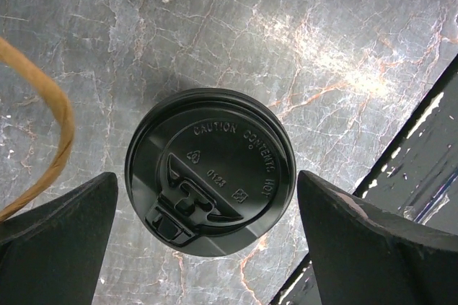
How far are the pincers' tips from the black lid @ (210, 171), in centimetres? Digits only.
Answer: 0.4
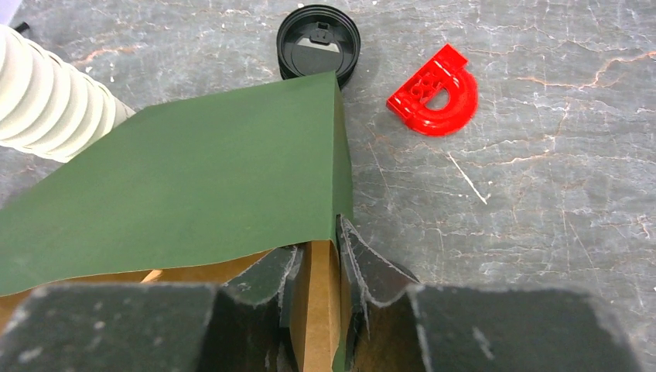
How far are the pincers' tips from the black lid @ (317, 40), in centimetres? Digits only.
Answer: 29.1
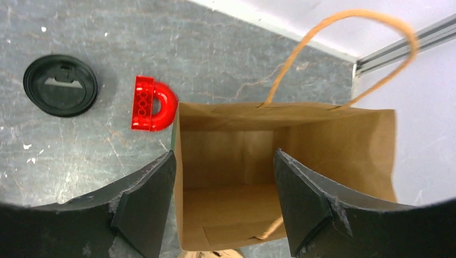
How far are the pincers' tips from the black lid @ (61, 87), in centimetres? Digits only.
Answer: 33.9
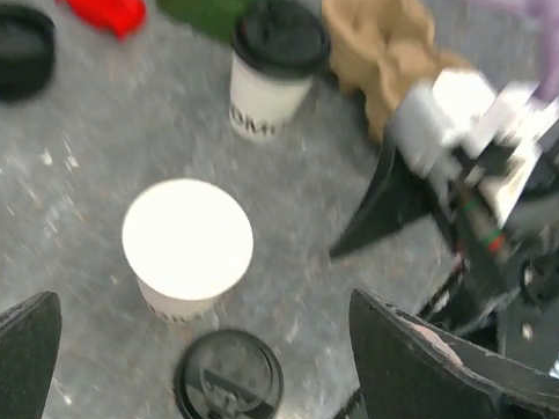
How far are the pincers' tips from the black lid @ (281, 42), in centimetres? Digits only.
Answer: 33.7
